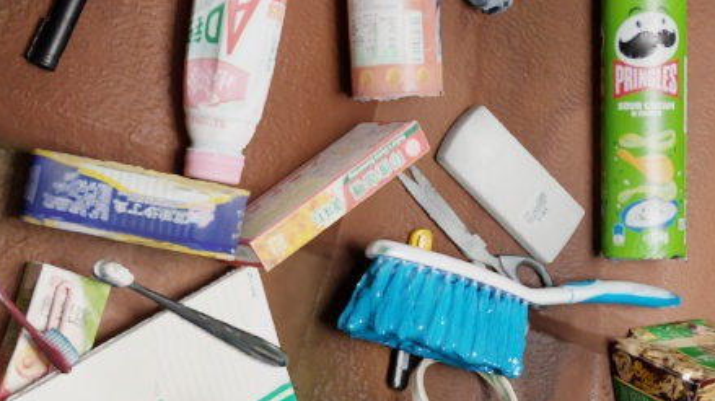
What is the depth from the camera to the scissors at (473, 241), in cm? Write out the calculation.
Edge pixels: (400, 173), (544, 284)
Actual size parallel to the image plane: about 14.2 cm
Size in pixels = sqrt((544 - 400)^2 + (284 - 173)^2) = 182 px
Focal length: about 1490 px
Distance from the camera = focal length * actual size / size in pixels = 1490 * 14.2 / 182 = 116.3 cm
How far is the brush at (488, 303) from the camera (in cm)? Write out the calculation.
Edge pixels: (366, 249), (680, 303)
Actual size parallel to the image plane: about 24.4 cm
Size in pixels = sqrt((680 - 366)^2 + (303 - 249)^2) = 319 px
Distance from the camera = focal length * actual size / size in pixels = 1490 * 24.4 / 319 = 114.0 cm
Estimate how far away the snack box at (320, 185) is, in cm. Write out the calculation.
Edge pixels: (235, 256), (417, 122)
Actual size parallel to the image plane: about 16.1 cm
Size in pixels = sqrt((417 - 235)^2 + (256 - 122)^2) = 226 px
Distance from the camera = focal length * actual size / size in pixels = 1490 * 16.1 / 226 = 106.1 cm
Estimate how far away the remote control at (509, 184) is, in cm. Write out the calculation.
Edge pixels: (452, 125), (568, 241)
Actual size parallel to the image plane: about 12.9 cm
Size in pixels = sqrt((568 - 452)^2 + (241 - 125)^2) = 164 px
Distance from the camera = focal length * actual size / size in pixels = 1490 * 12.9 / 164 = 117.2 cm
